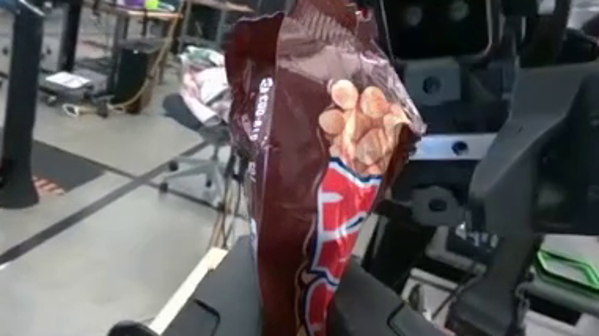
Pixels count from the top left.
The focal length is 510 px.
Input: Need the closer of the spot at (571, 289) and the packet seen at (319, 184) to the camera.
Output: The packet seen at (319, 184) is nearer.
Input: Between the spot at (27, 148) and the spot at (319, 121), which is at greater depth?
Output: The spot at (27, 148), I'd say.
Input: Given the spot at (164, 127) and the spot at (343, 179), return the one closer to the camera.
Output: Should be the spot at (343, 179).
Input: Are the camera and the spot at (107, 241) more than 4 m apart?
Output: No.
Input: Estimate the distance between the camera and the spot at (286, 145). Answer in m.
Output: It's about 0.073 m away.
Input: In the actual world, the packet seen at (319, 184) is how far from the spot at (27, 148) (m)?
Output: Straight line: 2.623 m.
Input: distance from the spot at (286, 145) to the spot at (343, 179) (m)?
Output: roughly 0.010 m
